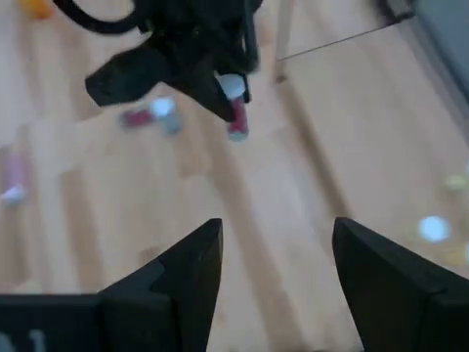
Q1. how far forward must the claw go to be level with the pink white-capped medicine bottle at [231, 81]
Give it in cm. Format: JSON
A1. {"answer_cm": 19.2}

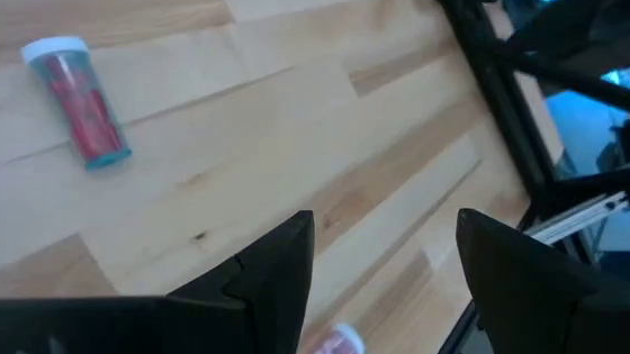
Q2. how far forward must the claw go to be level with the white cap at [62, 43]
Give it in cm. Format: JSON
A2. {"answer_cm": 8.3}

